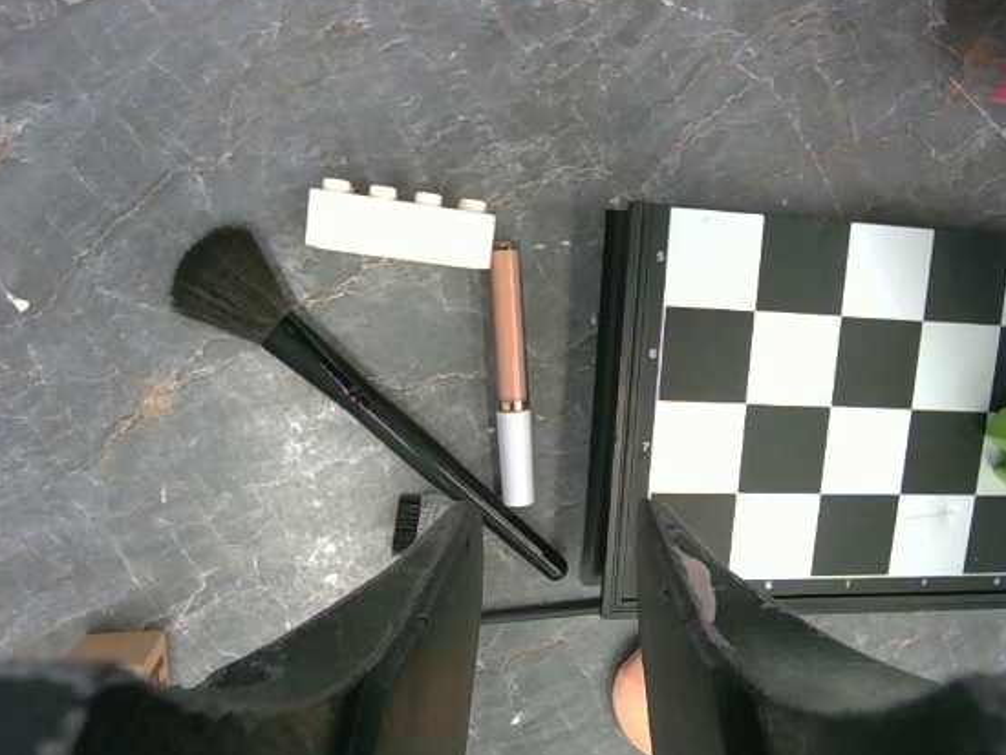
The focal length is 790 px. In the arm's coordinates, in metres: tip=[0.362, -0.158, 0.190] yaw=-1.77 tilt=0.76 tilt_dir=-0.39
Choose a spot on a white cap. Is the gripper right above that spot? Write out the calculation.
White cap: at (513, 423)
Where the gripper would land: (483, 405)
Error right in the picture ≈ 0.010 m
Error up in the picture ≈ -0.005 m
Picture right, in the arm's axes = (cos(yaw), sin(yaw)) = (cos(-1.77), sin(-1.77)) = (-0.198, -0.980)
Picture up, in the arm's axes = (-sin(yaw), cos(yaw)) = (0.980, -0.198)
Move = error right * picture right + error up * picture up = 0.010 * (-0.198, -0.980) + (-0.005) * (0.980, -0.198) = (-0.007, -0.009) m
Target = tip + move = (0.362, -0.158) + (-0.007, -0.009) = (0.355, -0.167) m
Distance to move = sqrt((-0.007)^2 + (-0.009)^2) = 0.011 m
Lined up (within 0.02 m)? 0.011 < 0.02, so yes
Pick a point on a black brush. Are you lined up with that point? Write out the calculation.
Black brush: at (227, 295)
Where the gripper would land: (483, 405)
Error right in the picture ≈ -0.092 m
Error up in the picture ≈ 0.046 m
Picture right, in the arm's axes = (cos(yaw), sin(yaw)) = (cos(-1.77), sin(-1.77)) = (-0.198, -0.980)
Picture up, in the arm's axes = (-sin(yaw), cos(yaw)) = (0.980, -0.198)
Move = error right * picture right + error up * picture up = -0.092 * (-0.198, -0.980) + 0.046 * (0.980, -0.198) = (0.063, 0.081) m
Target = tip + move = (0.362, -0.158) + (0.063, 0.081) = (0.425, -0.077) m
Distance to move = sqrt(0.063^2 + 0.081^2) = 0.103 m
Lined up (within 0.02 m)? 0.103 >= 0.02, so no
